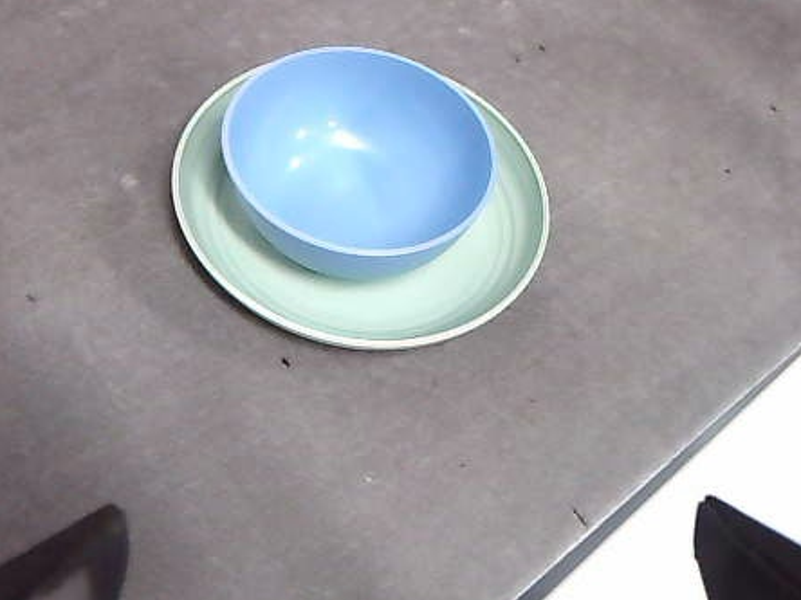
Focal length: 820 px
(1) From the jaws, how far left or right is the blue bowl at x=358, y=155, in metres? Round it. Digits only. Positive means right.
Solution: -0.03
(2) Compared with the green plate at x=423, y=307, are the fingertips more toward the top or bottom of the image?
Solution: bottom
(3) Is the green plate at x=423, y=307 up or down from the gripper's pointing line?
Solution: down
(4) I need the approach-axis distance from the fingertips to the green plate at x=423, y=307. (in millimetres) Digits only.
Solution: 298
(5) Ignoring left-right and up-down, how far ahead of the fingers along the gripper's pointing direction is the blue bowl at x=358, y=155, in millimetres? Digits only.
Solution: 363
